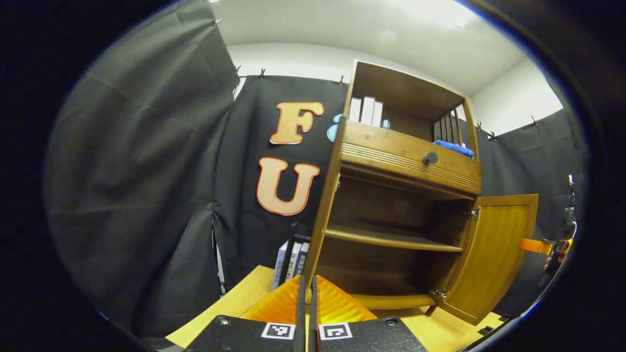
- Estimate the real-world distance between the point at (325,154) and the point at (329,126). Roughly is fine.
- roughly 192 millimeters
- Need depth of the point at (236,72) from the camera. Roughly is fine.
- roughly 988 millimeters
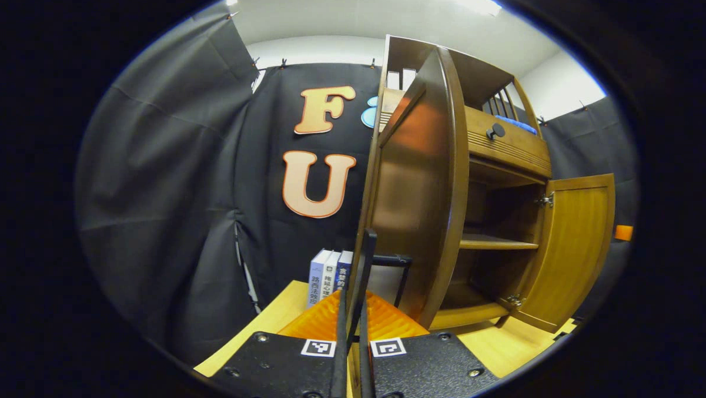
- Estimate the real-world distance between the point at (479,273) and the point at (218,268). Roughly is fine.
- roughly 1159 millimeters
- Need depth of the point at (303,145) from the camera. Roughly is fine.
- roughly 803 millimeters
